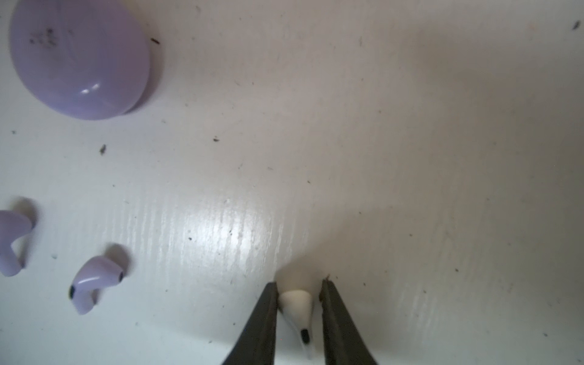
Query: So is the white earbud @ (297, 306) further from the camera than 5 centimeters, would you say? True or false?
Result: True.
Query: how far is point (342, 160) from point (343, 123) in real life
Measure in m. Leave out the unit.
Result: 0.015
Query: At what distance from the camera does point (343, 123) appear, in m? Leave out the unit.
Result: 0.089
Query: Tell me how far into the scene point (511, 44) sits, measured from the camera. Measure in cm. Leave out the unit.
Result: 8.3
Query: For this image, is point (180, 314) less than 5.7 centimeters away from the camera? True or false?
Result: False.
